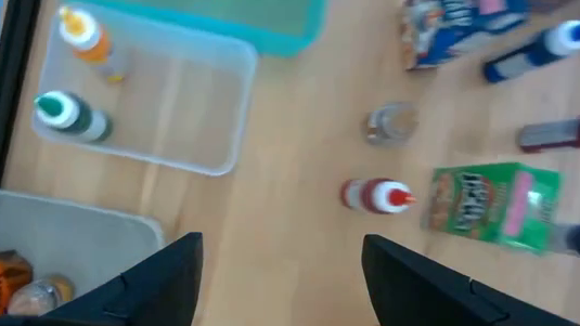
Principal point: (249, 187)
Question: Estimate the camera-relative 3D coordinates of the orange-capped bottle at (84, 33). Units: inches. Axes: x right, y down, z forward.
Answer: -5.2, -4.9, 11.0

